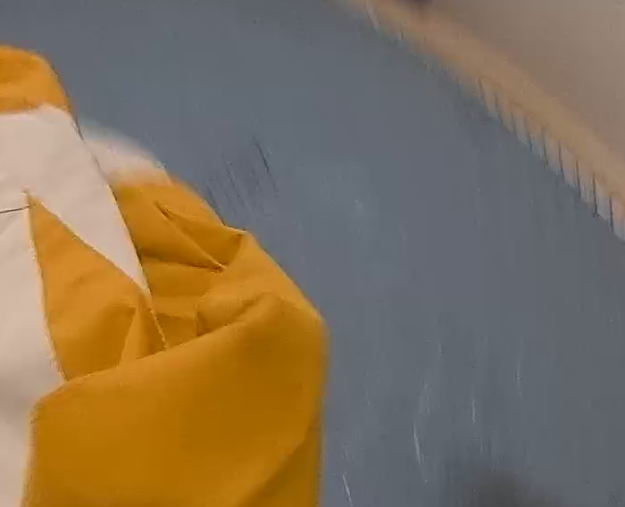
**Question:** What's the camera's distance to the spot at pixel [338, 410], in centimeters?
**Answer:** The camera is 28.1 centimeters from the spot at pixel [338, 410].

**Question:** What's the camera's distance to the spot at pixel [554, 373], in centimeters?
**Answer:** The camera is 37.0 centimeters from the spot at pixel [554, 373].

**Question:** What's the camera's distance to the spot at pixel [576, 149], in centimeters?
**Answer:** The camera is 73.4 centimeters from the spot at pixel [576, 149].

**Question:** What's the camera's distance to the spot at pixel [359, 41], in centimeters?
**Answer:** The camera is 79.7 centimeters from the spot at pixel [359, 41].

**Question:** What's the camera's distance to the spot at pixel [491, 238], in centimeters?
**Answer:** The camera is 47.3 centimeters from the spot at pixel [491, 238].

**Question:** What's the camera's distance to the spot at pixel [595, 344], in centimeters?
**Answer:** The camera is 42.1 centimeters from the spot at pixel [595, 344].

